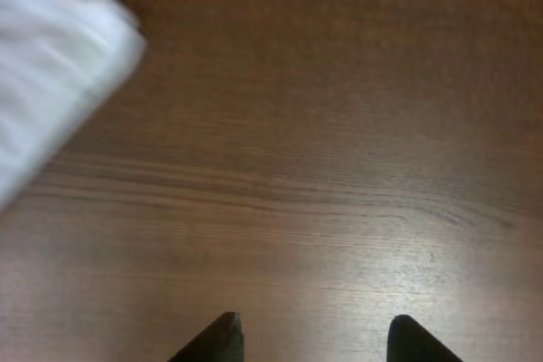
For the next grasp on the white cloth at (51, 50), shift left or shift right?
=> It's left for the white cloth at (51, 50).
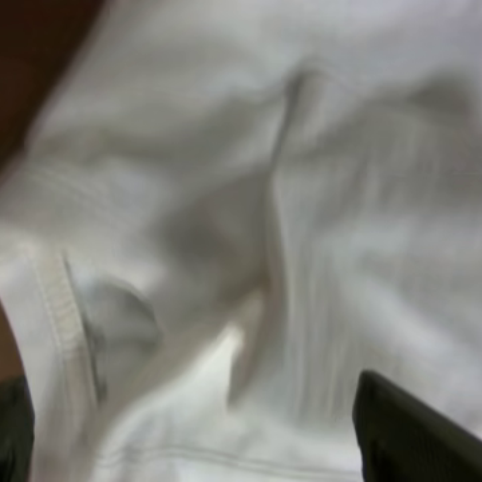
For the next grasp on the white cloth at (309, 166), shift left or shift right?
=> It's right for the white cloth at (309, 166).
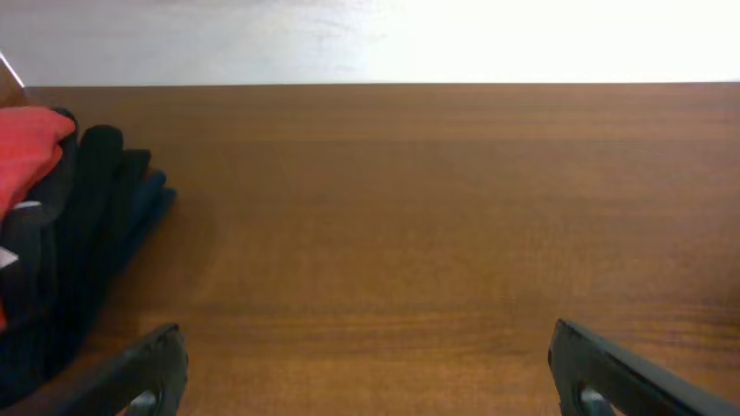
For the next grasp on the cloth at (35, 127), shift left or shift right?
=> It's left for the cloth at (35, 127).
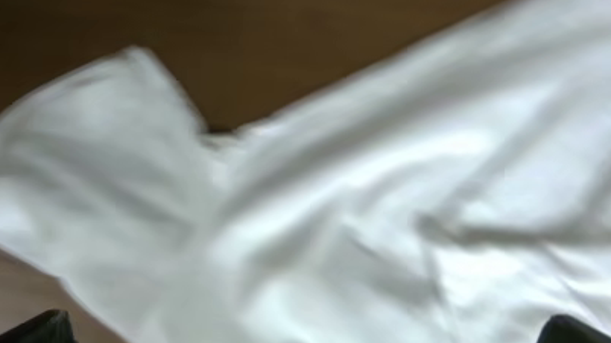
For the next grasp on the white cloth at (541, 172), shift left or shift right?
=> It's right for the white cloth at (541, 172).
